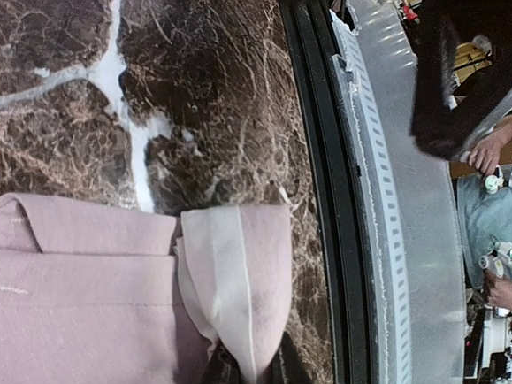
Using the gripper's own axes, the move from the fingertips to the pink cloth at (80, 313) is 5 centimetres left, 3 centimetres up and 1 centimetre back.
